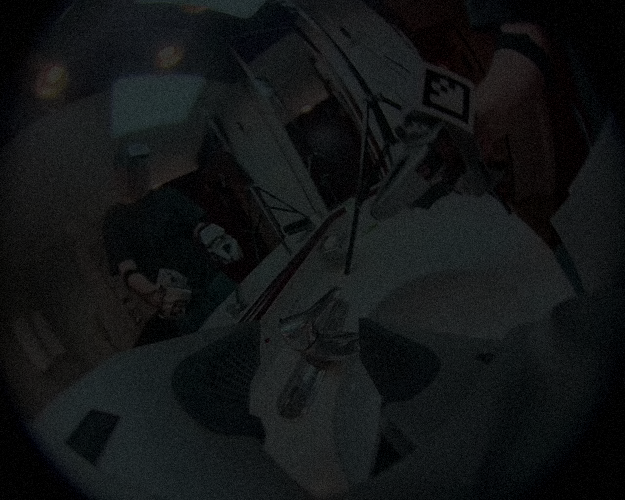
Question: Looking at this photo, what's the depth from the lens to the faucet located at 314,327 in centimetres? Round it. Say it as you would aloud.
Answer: twenty-two centimetres

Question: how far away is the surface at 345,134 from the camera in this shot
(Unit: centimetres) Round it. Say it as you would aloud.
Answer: sixty-six centimetres

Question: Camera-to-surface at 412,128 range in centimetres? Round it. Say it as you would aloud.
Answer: twelve centimetres

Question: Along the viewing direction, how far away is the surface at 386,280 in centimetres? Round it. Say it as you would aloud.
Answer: thirty-three centimetres

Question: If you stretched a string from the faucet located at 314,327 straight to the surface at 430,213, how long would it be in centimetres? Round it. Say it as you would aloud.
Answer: fifty-six centimetres

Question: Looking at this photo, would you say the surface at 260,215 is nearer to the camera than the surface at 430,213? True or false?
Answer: false

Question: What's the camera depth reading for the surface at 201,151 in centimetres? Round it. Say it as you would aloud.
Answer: one hundred twenty-four centimetres

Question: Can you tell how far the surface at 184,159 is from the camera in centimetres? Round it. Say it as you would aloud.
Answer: one hundred twenty-four centimetres

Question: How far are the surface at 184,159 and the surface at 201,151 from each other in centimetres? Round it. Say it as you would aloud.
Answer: twenty-six centimetres

